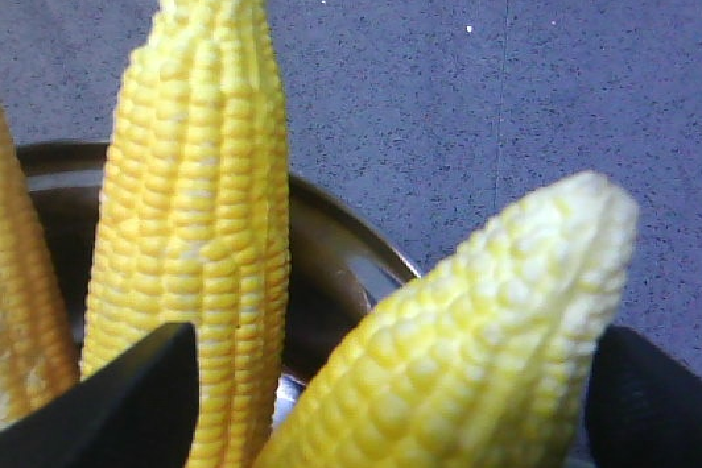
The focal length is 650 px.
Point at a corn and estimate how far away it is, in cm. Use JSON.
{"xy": [193, 223], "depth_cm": 14.7}
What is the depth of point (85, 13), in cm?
49.3
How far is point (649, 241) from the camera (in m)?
0.34
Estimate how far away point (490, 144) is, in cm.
39.3
